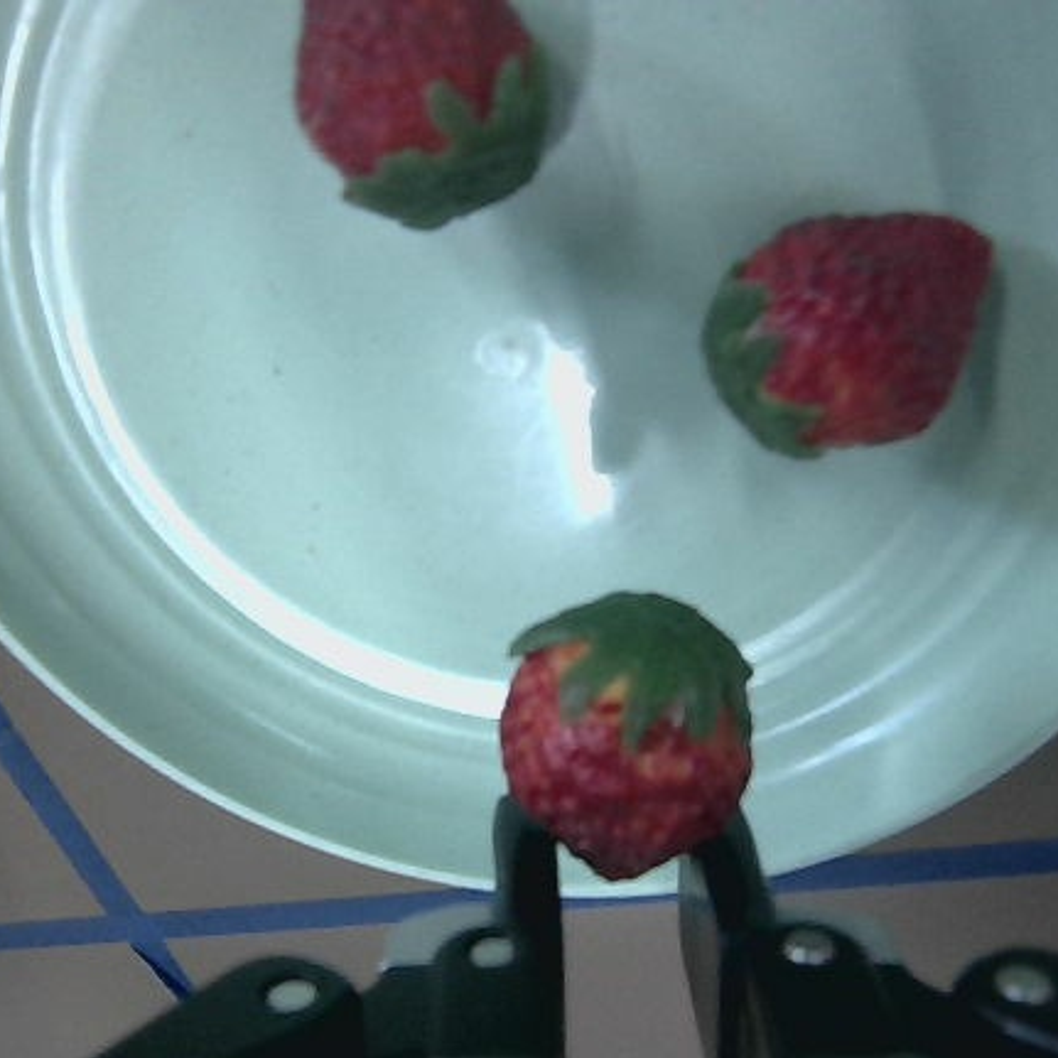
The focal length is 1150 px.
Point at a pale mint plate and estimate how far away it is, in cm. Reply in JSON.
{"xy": [256, 452], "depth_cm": 19.0}
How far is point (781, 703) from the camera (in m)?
0.20
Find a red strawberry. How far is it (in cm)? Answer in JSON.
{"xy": [840, 330], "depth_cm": 13.9}
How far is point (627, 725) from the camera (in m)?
0.13
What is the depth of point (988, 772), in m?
0.18
